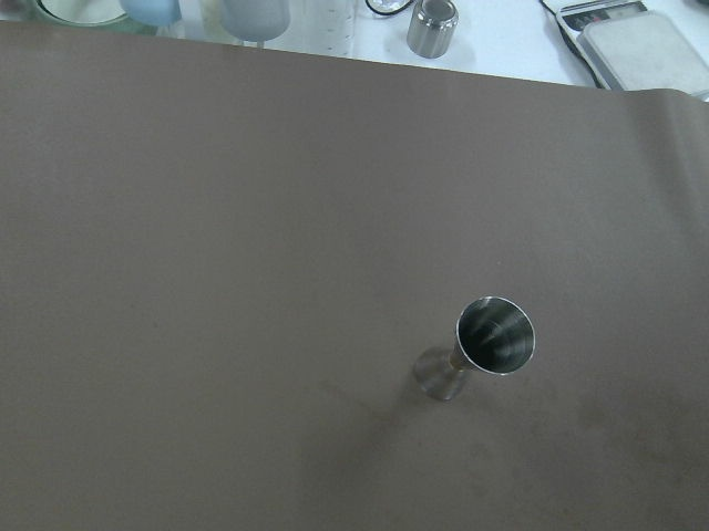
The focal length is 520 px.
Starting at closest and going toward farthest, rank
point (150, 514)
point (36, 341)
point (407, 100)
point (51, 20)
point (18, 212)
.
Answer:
point (150, 514) → point (36, 341) → point (18, 212) → point (407, 100) → point (51, 20)

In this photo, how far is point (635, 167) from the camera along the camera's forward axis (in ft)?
1.668

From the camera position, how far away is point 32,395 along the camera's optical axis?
0.369m

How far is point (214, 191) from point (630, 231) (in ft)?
1.252

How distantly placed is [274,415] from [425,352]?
5.02 inches

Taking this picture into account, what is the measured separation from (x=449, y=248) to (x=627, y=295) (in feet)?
0.534

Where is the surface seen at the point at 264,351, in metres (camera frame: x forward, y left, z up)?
(0.399, 0.070, -0.064)

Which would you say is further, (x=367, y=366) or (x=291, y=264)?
(x=291, y=264)

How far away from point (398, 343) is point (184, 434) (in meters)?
0.173

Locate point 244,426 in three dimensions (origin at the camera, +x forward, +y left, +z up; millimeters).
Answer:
(376, 81, -116)

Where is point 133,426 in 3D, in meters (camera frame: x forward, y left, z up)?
(0.368, 0.159, -0.113)

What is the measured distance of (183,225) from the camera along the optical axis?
1.419ft

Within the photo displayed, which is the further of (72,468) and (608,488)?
(608,488)

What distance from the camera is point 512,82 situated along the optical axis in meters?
0.532

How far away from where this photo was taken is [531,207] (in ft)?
1.566

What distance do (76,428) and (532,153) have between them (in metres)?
0.454

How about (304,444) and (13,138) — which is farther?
(13,138)

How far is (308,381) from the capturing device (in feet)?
1.293

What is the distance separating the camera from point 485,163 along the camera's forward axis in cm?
49.1

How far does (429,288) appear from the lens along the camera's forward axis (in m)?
0.435

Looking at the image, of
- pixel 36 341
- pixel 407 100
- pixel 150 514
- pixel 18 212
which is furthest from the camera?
pixel 407 100

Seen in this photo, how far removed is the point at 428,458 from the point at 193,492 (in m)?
0.169

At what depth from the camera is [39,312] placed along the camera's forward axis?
392 mm
